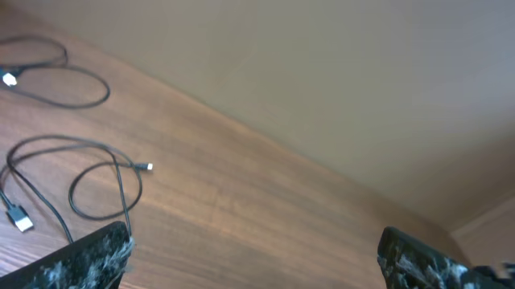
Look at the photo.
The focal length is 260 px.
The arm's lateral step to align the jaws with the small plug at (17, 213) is 286 mm to the left.
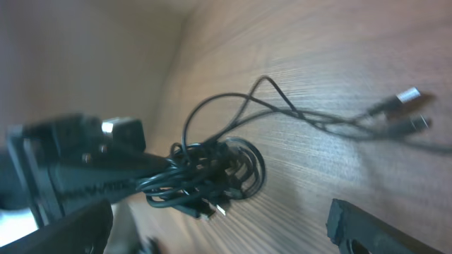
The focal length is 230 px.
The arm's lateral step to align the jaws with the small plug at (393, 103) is 139 mm to the right.
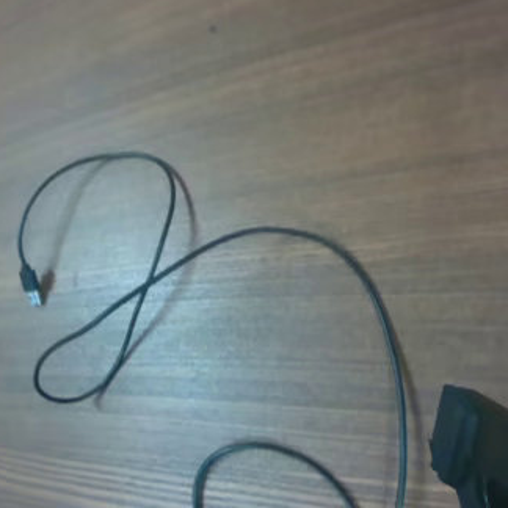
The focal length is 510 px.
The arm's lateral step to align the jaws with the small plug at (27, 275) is 150 mm to the left.
